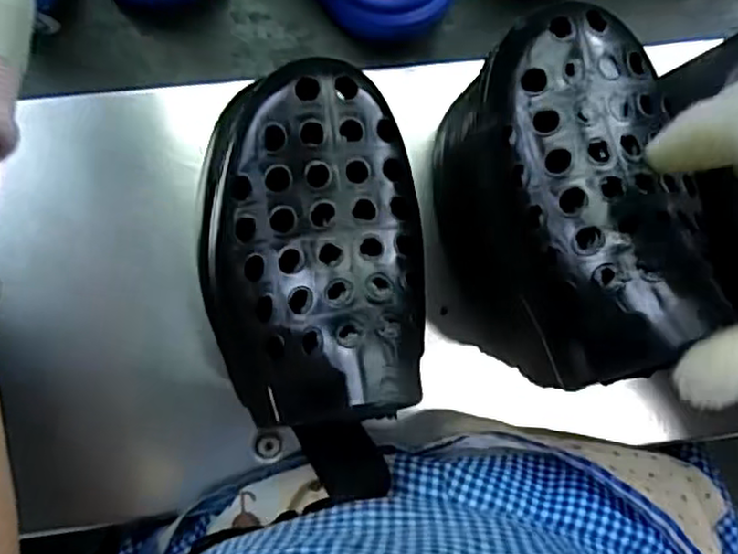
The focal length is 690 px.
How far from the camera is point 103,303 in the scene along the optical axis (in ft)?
1.458

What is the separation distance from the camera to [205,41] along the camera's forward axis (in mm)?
418

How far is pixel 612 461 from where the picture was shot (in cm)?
37.1

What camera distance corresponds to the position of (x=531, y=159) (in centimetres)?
25.3

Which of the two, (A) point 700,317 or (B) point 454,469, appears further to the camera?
(B) point 454,469

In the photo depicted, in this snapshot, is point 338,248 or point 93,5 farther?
point 93,5

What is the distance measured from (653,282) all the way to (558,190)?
46 millimetres

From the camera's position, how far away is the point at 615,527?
337mm

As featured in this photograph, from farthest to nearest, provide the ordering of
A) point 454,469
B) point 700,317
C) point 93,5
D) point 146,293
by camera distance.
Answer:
1. point 146,293
2. point 93,5
3. point 454,469
4. point 700,317

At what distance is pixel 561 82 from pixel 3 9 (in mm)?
197

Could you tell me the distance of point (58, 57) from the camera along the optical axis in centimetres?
37.6

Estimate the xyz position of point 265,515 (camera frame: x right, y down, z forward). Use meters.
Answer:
(-0.052, 0.120, 0.347)

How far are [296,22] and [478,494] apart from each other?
28.8 cm

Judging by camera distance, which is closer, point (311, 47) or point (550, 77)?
point (550, 77)

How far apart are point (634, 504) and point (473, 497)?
81 mm

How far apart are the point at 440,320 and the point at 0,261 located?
0.239 meters

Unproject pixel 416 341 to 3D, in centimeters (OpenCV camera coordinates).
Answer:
(1.8, 2.5, 26.9)

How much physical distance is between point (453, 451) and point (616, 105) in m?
0.190

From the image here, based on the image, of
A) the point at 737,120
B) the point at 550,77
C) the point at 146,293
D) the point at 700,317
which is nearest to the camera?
the point at 737,120

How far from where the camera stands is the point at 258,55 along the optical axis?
41.3 cm

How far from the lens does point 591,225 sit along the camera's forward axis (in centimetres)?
24.2

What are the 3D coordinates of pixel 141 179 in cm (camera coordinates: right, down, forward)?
(-16.0, -6.9, 48.4)

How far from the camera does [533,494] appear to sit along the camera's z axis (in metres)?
0.344
